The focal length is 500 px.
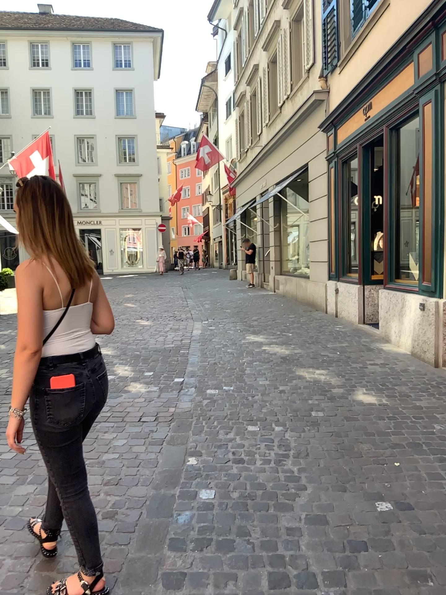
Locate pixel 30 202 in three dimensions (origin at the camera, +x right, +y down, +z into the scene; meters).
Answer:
(-0.66, -0.32, 1.68)

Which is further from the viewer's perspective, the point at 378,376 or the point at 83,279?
the point at 378,376

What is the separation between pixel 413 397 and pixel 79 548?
10.0 ft

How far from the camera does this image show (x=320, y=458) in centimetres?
304

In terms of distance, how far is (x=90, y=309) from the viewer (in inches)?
74.0

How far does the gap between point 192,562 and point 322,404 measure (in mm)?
2160

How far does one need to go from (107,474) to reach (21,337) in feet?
4.91

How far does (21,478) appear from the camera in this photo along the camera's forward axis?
2807 millimetres

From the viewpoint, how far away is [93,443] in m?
3.33

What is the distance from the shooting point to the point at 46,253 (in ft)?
5.59

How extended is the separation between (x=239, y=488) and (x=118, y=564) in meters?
0.81

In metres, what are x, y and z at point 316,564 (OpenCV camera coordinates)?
(0.38, 1.11, 2.05)

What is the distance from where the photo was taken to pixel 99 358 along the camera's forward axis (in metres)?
1.91

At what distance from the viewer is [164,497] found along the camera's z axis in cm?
259

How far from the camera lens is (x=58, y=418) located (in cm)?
171

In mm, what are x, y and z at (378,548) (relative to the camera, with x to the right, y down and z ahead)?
(664, 1084, 2131)

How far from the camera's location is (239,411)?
3893mm

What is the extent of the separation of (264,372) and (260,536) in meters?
2.77

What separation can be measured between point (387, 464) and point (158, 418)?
5.62 feet
